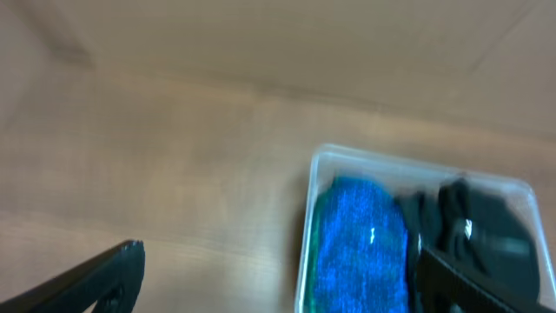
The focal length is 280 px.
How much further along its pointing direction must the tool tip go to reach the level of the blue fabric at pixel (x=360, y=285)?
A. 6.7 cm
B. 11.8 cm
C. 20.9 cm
C
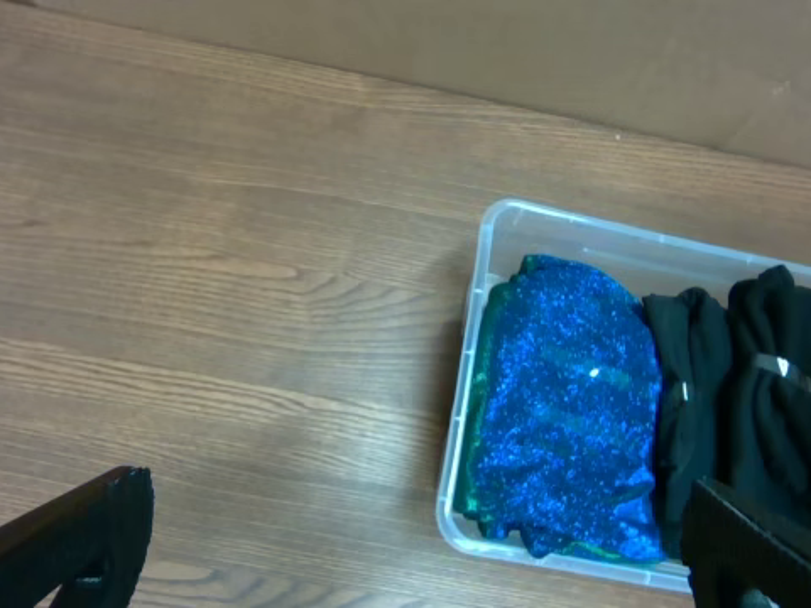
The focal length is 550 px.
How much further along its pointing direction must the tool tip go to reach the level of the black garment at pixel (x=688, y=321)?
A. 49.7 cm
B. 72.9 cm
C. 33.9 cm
C
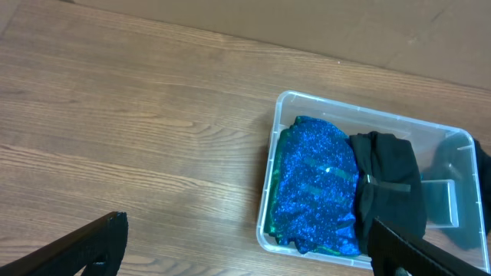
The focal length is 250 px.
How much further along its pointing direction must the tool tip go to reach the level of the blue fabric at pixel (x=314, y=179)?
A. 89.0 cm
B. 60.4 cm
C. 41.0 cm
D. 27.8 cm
D
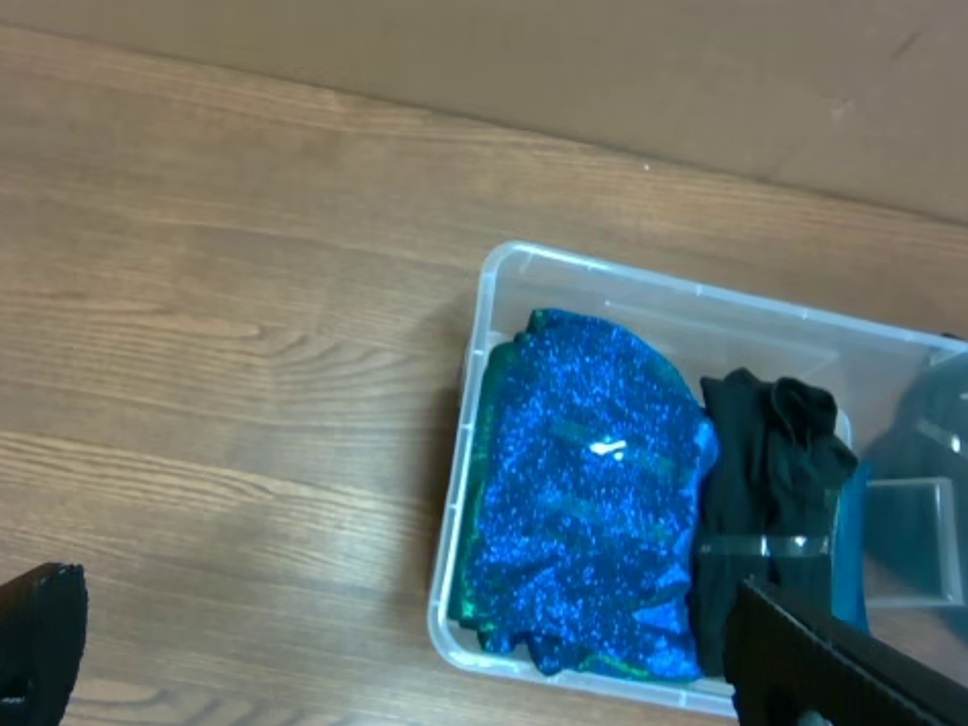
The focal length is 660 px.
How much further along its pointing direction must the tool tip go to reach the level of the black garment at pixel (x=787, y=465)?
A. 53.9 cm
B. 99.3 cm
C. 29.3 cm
C
